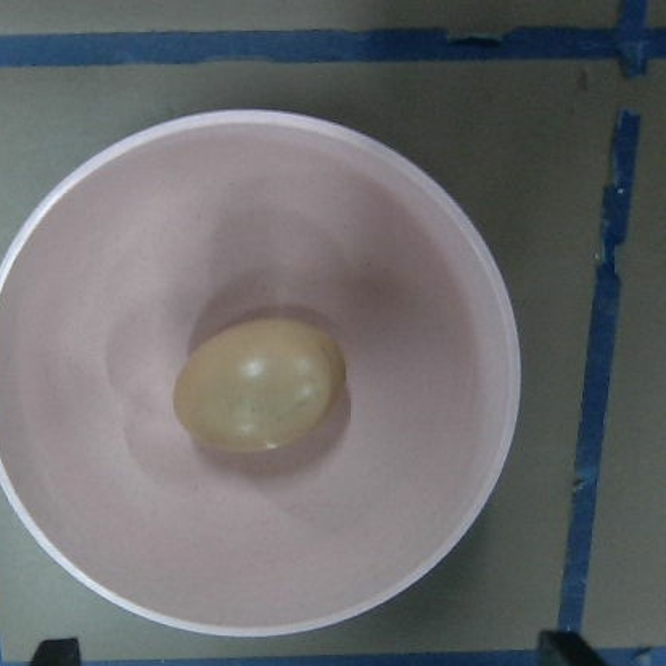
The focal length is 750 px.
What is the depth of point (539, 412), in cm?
28.3
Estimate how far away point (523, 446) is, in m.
0.287
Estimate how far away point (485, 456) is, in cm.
21.6
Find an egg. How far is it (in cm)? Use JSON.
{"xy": [261, 385], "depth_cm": 23.7}
